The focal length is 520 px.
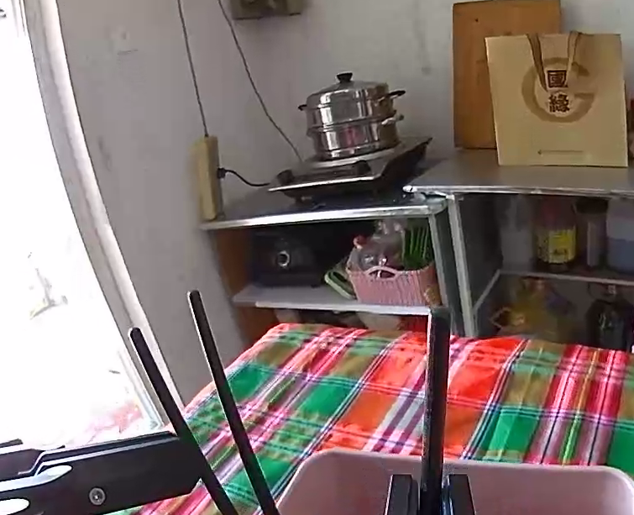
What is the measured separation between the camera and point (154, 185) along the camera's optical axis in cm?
136.6

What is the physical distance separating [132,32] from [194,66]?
232 mm

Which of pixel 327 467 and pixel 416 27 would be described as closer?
pixel 327 467

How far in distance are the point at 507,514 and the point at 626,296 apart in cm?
133.0

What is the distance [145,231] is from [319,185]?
487 millimetres

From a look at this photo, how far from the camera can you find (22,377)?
8.630ft

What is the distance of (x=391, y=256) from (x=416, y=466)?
42.03 inches

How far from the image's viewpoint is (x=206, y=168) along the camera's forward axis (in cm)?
144.9

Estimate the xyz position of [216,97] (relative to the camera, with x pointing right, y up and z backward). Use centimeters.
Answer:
(-31.6, 48.9, -149.9)

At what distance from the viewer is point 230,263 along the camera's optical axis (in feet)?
5.192

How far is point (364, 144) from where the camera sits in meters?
1.325

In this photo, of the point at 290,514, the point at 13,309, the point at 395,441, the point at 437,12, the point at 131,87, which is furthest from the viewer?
the point at 13,309

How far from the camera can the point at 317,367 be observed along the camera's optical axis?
556mm

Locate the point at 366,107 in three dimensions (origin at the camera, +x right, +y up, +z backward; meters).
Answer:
(0.114, 0.392, -1.300)

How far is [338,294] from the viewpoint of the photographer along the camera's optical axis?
4.610 feet

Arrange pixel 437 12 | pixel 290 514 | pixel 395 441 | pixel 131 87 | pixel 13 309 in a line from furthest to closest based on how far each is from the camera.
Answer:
pixel 13 309, pixel 437 12, pixel 131 87, pixel 395 441, pixel 290 514

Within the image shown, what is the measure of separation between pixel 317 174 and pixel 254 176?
15.36 inches

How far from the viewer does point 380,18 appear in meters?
1.484

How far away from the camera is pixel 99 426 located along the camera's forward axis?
190.3cm

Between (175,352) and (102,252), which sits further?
(175,352)

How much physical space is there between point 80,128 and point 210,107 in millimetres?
419

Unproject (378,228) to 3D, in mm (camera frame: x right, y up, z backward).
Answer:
(155, 76, -1321)
